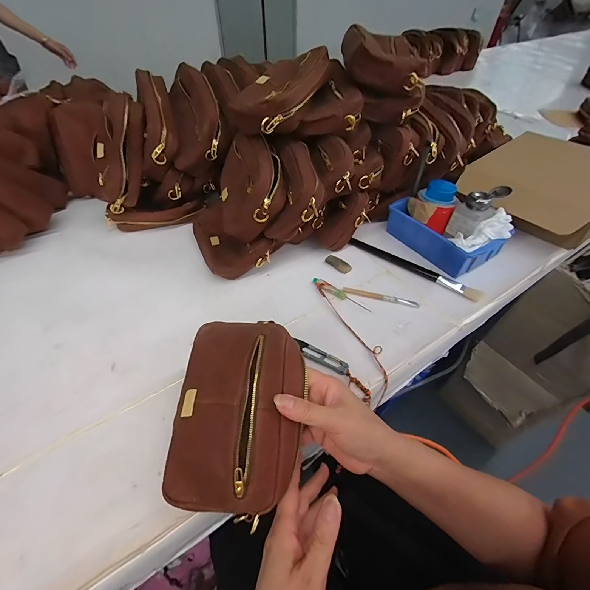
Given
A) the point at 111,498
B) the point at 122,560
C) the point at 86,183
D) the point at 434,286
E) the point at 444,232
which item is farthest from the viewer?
the point at 86,183

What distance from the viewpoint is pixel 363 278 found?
56.1cm

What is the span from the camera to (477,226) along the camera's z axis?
0.547 metres

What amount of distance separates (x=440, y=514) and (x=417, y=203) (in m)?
0.518

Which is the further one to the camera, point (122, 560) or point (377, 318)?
point (377, 318)

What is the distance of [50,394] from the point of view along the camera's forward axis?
1.365 ft

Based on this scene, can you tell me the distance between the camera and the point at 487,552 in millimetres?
291

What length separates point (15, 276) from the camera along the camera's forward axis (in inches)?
22.69

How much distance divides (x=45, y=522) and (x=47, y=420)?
0.403ft

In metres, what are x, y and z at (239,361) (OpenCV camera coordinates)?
(-0.059, 0.070, 0.317)

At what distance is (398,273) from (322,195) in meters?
0.212

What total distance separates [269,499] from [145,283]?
1.402 ft

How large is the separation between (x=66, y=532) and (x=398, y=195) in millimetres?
729

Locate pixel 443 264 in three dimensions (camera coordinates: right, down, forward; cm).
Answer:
(28.4, -5.7, 57.5)

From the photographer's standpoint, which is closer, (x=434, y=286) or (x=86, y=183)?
(x=434, y=286)

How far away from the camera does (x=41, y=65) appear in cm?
161.8

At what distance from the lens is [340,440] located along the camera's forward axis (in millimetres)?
276

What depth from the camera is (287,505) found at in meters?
0.284

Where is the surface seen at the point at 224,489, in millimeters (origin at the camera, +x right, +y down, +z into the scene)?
(-64, 178, 275)

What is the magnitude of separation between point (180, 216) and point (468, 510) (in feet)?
2.257

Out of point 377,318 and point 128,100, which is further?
point 128,100

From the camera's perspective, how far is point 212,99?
0.555 metres

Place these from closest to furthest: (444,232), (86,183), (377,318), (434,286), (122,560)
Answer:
1. (122,560)
2. (377,318)
3. (434,286)
4. (444,232)
5. (86,183)
